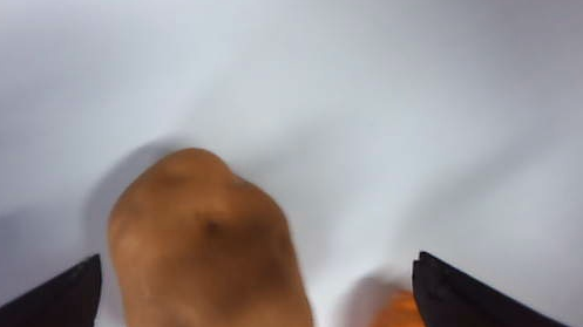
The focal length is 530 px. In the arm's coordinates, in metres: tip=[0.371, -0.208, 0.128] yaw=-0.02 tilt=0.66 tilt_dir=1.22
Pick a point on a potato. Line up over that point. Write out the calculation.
Potato: at (211, 276)
Spot straight below the gripper: (230, 280)
Offset right in the image ≈ -0.006 m
Offset up in the image ≈ 0.002 m
Image right, in the arm's axes = (cos(yaw), sin(yaw)) = (cos(-0.02), sin(-0.02)) = (1.000, -0.020)
Image up, in the arm's axes = (-sin(yaw), cos(yaw)) = (0.020, 1.000)
Move = offset right × image right + offset up × image up = -0.006 × (1.000, -0.020) + 0.002 × (0.020, 1.000) = (-0.006, 0.002) m
Goal = tip + move = (0.371, -0.208) + (-0.006, 0.002) = (0.365, -0.206) m
Length of the move = √((-0.006)² + 0.002²) = 0.006 m
Lined up before the move (within 0.02 m)? 0.006 < 0.02, so yes
